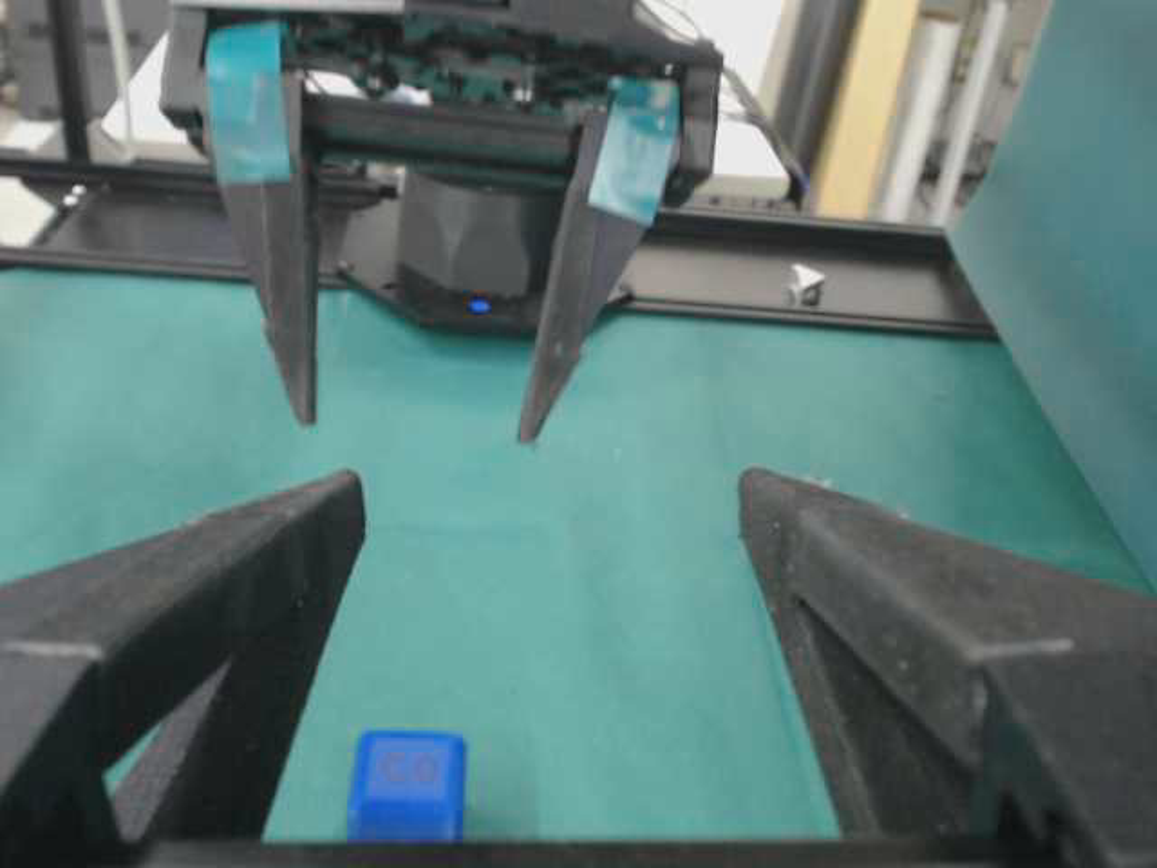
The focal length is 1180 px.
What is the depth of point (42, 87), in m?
2.58
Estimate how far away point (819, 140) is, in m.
1.92
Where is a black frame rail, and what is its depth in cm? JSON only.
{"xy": [814, 297], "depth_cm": 81.6}
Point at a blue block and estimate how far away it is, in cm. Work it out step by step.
Position in the image: (407, 782)
Edges: (351, 784), (463, 784)
Size in pixels = 463 - 351 = 112 px
True size ≈ 3.9 cm
Distance from the camera = focal length × true size / size in pixels = 1180 × 3.9 / 112 = 41.1 cm
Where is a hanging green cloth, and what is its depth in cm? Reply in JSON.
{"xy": [1067, 237], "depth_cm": 73.6}
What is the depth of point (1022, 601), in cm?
9.8
